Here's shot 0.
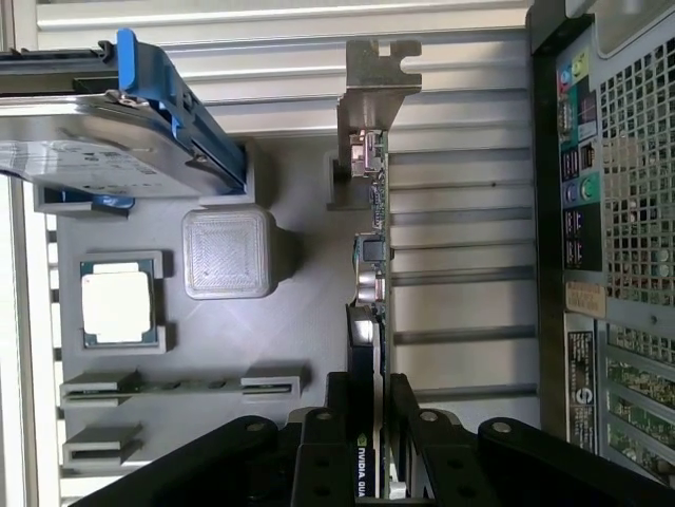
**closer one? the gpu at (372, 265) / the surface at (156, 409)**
The gpu at (372, 265)

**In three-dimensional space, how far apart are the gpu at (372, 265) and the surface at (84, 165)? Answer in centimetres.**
13.3 cm

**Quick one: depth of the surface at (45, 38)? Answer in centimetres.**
27.7 cm

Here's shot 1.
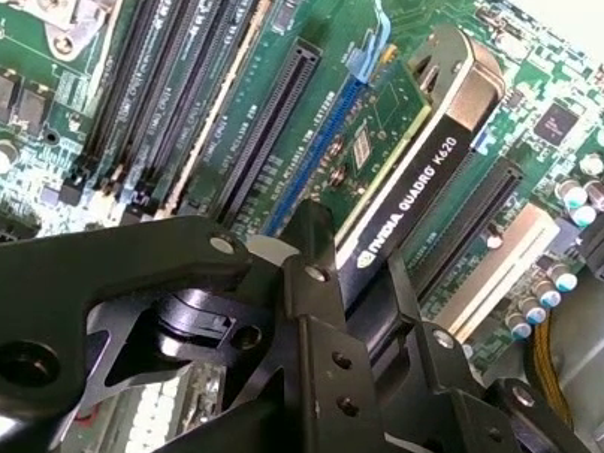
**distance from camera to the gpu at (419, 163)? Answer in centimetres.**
13.4 cm

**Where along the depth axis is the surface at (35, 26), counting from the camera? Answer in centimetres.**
18.8 cm

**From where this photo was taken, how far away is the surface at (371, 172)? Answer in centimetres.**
14.4 cm

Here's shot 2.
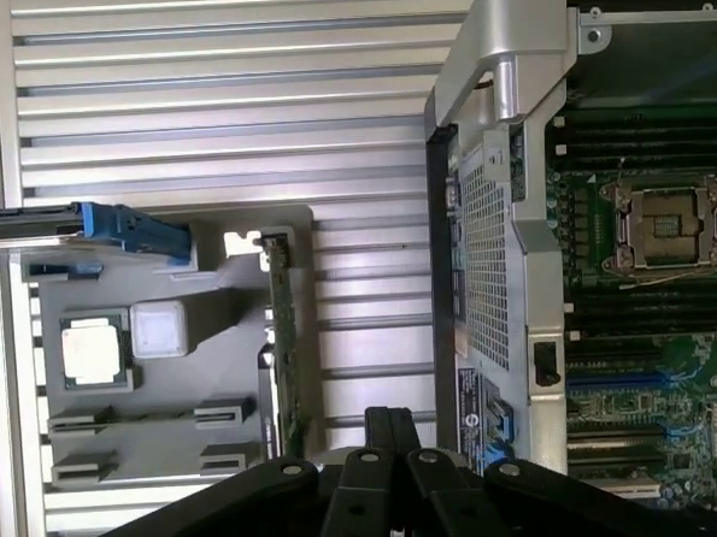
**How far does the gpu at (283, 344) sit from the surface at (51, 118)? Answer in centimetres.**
26.7 cm

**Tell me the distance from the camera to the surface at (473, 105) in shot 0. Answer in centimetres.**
27.4 cm

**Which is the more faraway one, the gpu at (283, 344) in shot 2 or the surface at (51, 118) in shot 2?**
The surface at (51, 118) in shot 2

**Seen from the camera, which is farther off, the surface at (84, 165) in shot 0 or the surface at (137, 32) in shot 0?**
The surface at (137, 32) in shot 0

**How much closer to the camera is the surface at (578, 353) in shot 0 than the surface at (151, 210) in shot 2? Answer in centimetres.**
12.1 cm

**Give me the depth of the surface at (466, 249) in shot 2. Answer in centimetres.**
31.3 cm

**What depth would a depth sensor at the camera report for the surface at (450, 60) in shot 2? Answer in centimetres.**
27.3 cm

